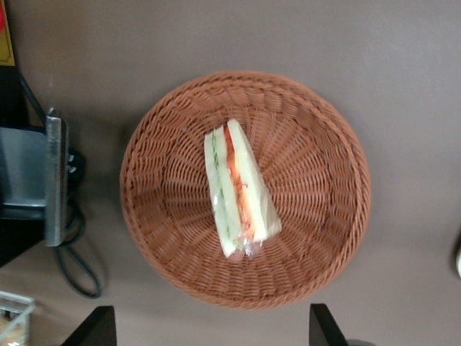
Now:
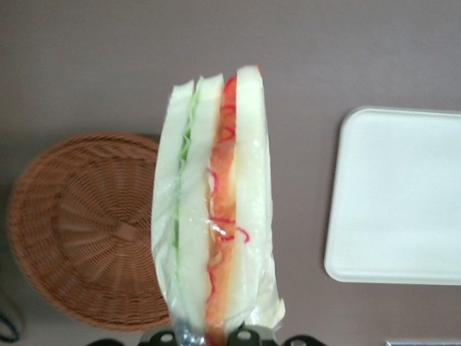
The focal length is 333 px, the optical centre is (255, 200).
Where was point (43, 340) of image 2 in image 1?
[123, 300]
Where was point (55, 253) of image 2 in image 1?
[158, 208]
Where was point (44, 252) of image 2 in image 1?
[149, 204]
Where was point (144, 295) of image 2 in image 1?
[245, 270]
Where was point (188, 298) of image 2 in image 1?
moved
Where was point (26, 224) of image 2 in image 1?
[139, 170]
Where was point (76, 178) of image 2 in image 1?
[198, 125]
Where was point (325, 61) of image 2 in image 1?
out of view
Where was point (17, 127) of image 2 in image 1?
[142, 58]
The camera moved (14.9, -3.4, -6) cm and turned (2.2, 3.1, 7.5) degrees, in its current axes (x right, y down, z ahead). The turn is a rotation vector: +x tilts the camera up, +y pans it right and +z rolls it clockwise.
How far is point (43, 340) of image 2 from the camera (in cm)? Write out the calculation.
In image 1: (123, 300)
Lens distortion: small
Corrected for the turn = (123, 300) rotated by (-2.2, -3.1, -7.5) degrees = (115, 335)
Disparity in x = 115 − 43 = 72 px
Pixels from centre = 115 − 255 = -140 px
Depth = (focal length × move right − pixels from centre × move ahead) / disparity = (333 × 14.9 − (-140) × (-6)) / 72 = (4961.7 − 840) / 72 = 4121.7 / 72 = 57.2 cm
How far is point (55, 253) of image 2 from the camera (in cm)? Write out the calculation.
In image 1: (158, 208)
Lens distortion: small
Corrected for the turn = (158, 208) rotated by (-2.2, -3.1, -7.5) degrees = (141, 235)
Disparity in x = 141 − 55 = 86 px
Pixels from centre = 141 − 255 = -114 px
Depth = (focal length × move right − pixels from centre × move ahead) / disparity = (333 × 14.9 − (-114) × (-6)) / 86 = (4961.7 − 684) / 86 = 4277.7 / 86 = 49.7 cm
